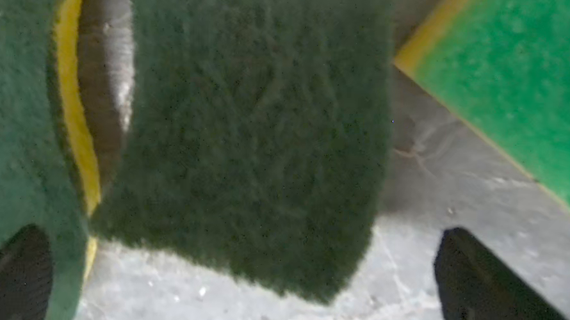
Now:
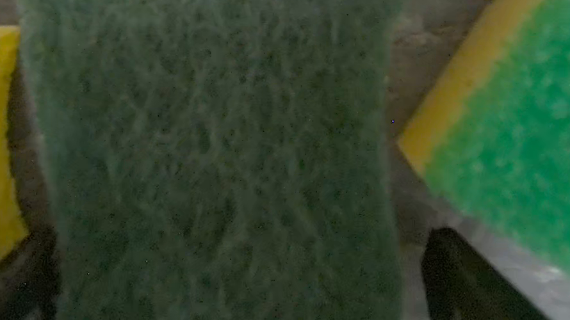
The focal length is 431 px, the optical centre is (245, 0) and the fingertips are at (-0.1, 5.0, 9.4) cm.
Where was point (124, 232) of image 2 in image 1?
[186, 84]
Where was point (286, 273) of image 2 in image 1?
[306, 129]
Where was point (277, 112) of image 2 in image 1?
[317, 2]
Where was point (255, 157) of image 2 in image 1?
[296, 34]
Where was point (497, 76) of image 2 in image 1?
[475, 1]
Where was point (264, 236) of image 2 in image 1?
[294, 97]
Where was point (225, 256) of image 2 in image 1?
[261, 111]
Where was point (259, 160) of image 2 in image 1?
[299, 37]
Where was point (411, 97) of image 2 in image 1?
[406, 27]
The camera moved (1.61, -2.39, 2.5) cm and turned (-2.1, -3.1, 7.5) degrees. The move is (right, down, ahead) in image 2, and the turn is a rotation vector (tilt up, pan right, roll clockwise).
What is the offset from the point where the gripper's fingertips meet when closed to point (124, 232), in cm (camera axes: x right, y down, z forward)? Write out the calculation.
Same point in image 1: (186, 84)
Lens distortion: small
With the camera's turn undone = (186, 84) rotated by (2.1, 3.1, -7.5) degrees = (220, 73)
Parallax in y = 73 - 232 = -159 px
Pixels from centre = 73 - 0 = 73 px
Depth = (focal length * move down - pixels from centre * move ahead) / parallax = (431 * (-2.39) - 73 * 2.5) / (-159) = (-1030.09 - 182.5) / (-159) = -1212.59 / (-159) = 7.6 cm
Right of the camera: about -2.1 cm
Down from the camera: about 3.8 cm
Offset = (right, down, depth) - fingertips = (-2.1, 3.8, 7.6) - (-0.1, 5.0, 9.4) = (-2.0, -1.2, -1.8) cm
Between the fingers? no
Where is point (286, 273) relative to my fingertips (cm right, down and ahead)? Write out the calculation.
Same point in image 1: (306, 129)
Lens distortion: small
With the camera's turn undone = (306, 129) rotated by (2.1, 3.1, -7.5) degrees = (345, 103)
Parallax in y = 103 - 273 = -170 px
Pixels from centre = 103 - 0 = 103 px
Depth = (focal length * move down - pixels from centre * move ahead) / parallax = (431 * (-2.39) - 103 * 2.5) / (-170) = (-1030.09 - 257.5) / (-170) = -1287.59 / (-170) = 7.6 cm
Right of the camera: about 0.7 cm
Down from the camera: about 4.5 cm
Offset = (right, down, depth) - fingertips = (0.7, 4.5, 7.6) - (-0.1, 5.0, 9.4) = (0.8, -0.5, -1.8) cm
Between the fingers? maybe
